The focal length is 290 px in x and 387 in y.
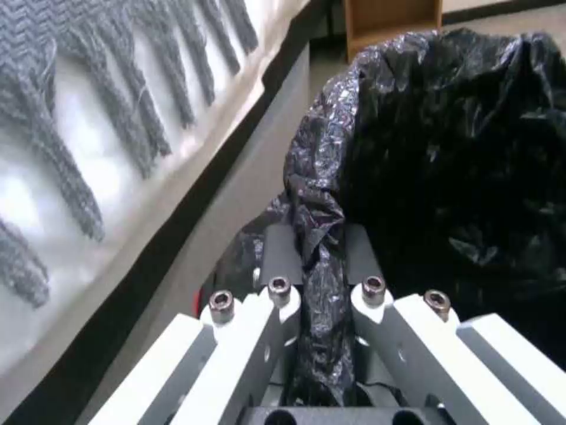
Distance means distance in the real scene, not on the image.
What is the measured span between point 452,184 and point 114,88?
24.5 centimetres

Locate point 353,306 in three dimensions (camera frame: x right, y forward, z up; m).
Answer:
(0.022, 0.093, -0.022)

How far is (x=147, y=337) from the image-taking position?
369mm

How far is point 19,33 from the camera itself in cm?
17.2

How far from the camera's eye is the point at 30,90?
0.568ft

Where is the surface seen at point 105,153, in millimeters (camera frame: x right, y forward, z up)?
(-135, 216, 34)

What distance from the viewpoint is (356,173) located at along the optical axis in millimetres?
147

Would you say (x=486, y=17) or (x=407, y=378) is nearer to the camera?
(x=407, y=378)

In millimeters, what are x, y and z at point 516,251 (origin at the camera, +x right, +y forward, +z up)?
(154, 190, -19)

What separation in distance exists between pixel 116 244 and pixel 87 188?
46 mm

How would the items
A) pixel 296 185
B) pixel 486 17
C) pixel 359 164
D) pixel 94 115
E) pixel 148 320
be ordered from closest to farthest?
pixel 296 185 → pixel 359 164 → pixel 94 115 → pixel 148 320 → pixel 486 17

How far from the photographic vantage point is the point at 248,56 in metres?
0.414

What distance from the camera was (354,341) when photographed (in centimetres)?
9.3

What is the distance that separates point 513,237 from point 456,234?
3.5 centimetres

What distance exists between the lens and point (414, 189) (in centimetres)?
18.3

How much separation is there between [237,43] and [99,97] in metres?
0.219

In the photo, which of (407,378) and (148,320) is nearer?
(407,378)

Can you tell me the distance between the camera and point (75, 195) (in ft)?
0.644

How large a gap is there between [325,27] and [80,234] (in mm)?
1691

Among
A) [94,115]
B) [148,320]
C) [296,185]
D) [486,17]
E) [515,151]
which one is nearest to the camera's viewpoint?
[296,185]

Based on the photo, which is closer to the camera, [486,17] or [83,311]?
[83,311]

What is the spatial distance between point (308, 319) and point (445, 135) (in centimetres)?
12.9

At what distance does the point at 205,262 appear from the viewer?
1.557 feet
